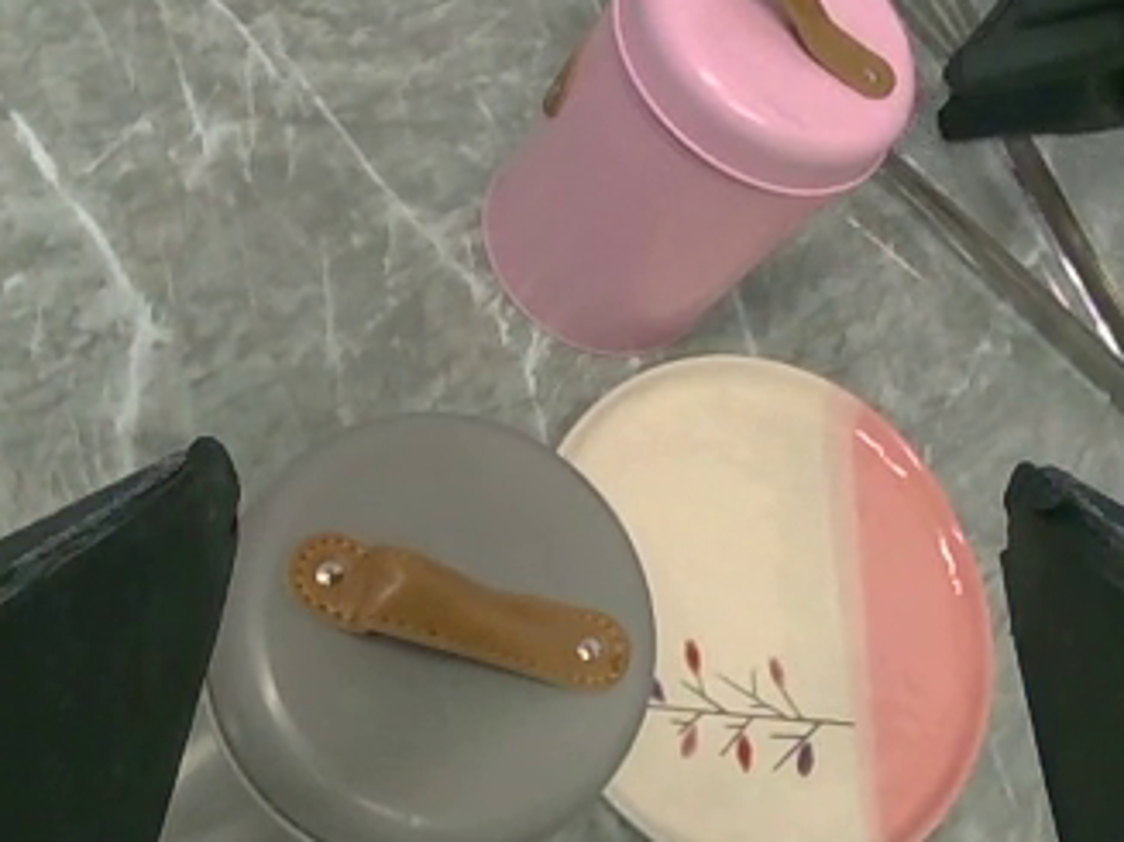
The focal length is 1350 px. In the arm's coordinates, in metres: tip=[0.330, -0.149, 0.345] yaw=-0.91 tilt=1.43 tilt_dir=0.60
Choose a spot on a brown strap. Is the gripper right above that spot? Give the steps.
Brown strap: pixel (366, 585)
Going straight down, the gripper lands at: (286, 784)
Gap right in the picture ≈ 0.008 m
Gap up in the picture ≈ 0.040 m
Picture right, in the arm's axes = (cos(yaw), sin(yaw)) = (cos(-0.91), sin(-0.91)) = (0.614, -0.790)
Picture up, in the arm's axes = (-sin(yaw), cos(yaw)) = (0.790, 0.614)
Move = gap right × picture right + gap up × picture up = 0.008 × (0.614, -0.790) + 0.040 × (0.790, 0.614) = (0.037, 0.018) m
Goal = tip + move = (0.330, -0.149) + (0.037, 0.018) = (0.367, -0.131) m
Distance to move = √(0.037² + 0.018²) = 0.041 m
Lined up (within 0.02 m)? 0.041 ≥ 0.02, so no
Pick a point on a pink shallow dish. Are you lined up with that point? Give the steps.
Pink shallow dish: pixel (816, 723)
Going straight down, the gripper lands at: (286, 784)
Gap right in the picture ≈ 0.222 m
Gap up in the picture ≈ 0.074 m
Picture right, in the arm's axes = (cos(yaw), sin(yaw)) = (cos(-0.91), sin(-0.91)) = (0.614, -0.790)
Picture up, in the arm's axes = (-sin(yaw), cos(yaw)) = (0.790, 0.614)
Move = gap right × picture right + gap up × picture up = 0.222 × (0.614, -0.790) + 0.074 × (0.790, 0.614) = (0.195, -0.130) m
Goal = tip + move = (0.330, -0.149) + (0.195, -0.130) = (0.525, -0.279) m
Distance to move = √(0.195² + (-0.130)²) = 0.234 m
Lined up (within 0.02 m)? 0.234 ≥ 0.02, so no
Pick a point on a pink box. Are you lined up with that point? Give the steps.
Pink box: pixel (699, 139)
Going straight down, the gripper lands at: (286, 784)
Gap right in the picture ≈ 0.101 m
Gap up in the picture ≈ 0.216 m
Picture right, in the arm's axes = (cos(yaw), sin(yaw)) = (cos(-0.91), sin(-0.91)) = (0.614, -0.790)
Picture up, in the arm's axes = (-sin(yaw), cos(yaw)) = (0.790, 0.614)
Move = gap right × picture right + gap up × picture up = 0.101 × (0.614, -0.790) + 0.216 × (0.790, 0.614) = (0.233, 0.053) m
Goal = tip + move = (0.330, -0.149) + (0.233, 0.053) = (0.563, -0.096) m
Distance to move = √(0.233² + 0.053²) = 0.239 m
Lined up (within 0.02 m)? 0.239 ≥ 0.02, so no
